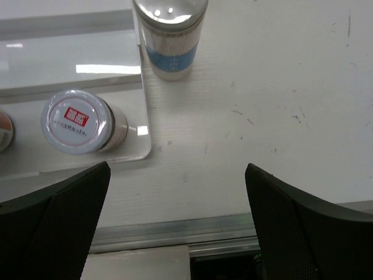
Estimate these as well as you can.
Sideways, where's the white bottle at (170,40) compared to the fingertips in cm? Tell me briefly.

0.8 cm to the left to line up with the white bottle at (170,40).

distance from camera to the white bottle at (170,40) in cm? Tell me briefly.

Its depth is about 19.1 cm.

